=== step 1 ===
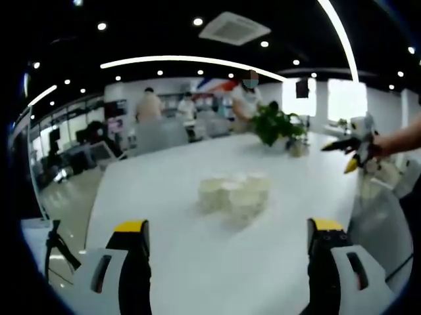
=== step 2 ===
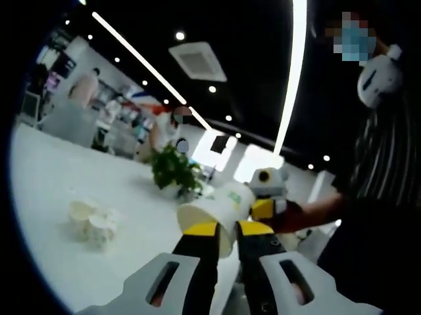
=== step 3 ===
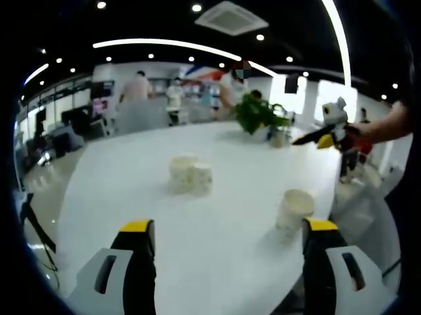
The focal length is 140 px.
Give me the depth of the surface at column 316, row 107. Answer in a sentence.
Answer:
The depth is 167.9 inches.
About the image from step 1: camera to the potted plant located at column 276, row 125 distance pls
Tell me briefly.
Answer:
About 29.7 inches.
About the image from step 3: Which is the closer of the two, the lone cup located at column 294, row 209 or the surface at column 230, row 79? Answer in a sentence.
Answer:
It's the lone cup located at column 294, row 209.
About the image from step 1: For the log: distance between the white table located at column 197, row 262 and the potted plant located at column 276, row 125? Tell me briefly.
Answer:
Looks like 29.8 inches.
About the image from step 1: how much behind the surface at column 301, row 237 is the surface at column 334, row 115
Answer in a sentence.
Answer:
Depth difference is 135.1 inches.
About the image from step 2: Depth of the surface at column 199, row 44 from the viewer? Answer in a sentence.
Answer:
That's 58.4 inches.
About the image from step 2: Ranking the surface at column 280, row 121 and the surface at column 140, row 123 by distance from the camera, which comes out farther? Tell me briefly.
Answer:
The surface at column 140, row 123, I'd say.
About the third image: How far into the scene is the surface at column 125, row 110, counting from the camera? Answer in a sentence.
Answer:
The depth is 33.1 inches.
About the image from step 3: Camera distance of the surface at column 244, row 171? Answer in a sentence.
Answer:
I'd estimate 20.6 inches.
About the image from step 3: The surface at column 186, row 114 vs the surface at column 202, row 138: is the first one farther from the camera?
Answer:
Yes
